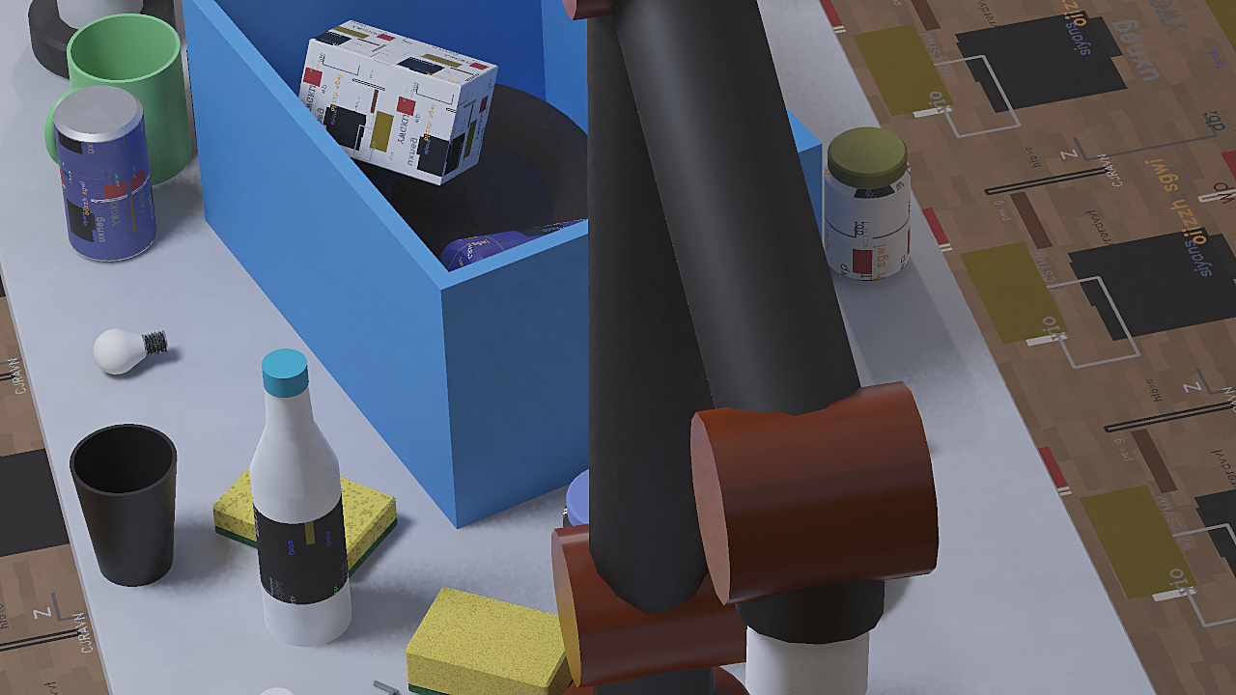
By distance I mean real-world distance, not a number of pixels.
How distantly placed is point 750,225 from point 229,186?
1.08 metres

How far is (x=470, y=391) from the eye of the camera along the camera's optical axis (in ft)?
11.28

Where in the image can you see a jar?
(867, 204)

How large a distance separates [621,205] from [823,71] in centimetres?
101.3

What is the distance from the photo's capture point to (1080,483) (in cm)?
479.1

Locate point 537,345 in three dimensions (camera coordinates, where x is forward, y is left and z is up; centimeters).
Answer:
(344.6, 5.5, 0.2)

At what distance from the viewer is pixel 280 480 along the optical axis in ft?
10.94

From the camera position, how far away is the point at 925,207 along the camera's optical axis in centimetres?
511.2

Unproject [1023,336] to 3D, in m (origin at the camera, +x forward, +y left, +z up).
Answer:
(4.955, -0.400, 0.011)

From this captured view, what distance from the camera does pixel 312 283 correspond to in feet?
11.82

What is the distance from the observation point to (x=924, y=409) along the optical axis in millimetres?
3593

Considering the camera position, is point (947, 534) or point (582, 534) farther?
point (947, 534)

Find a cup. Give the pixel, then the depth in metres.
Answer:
(127, 500), 3.410 metres

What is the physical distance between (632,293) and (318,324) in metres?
0.70

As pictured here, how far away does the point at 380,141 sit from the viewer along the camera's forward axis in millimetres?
3610

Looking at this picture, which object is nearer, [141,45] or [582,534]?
[582,534]

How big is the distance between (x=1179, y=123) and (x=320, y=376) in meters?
1.78

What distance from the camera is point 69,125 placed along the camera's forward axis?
367.2cm
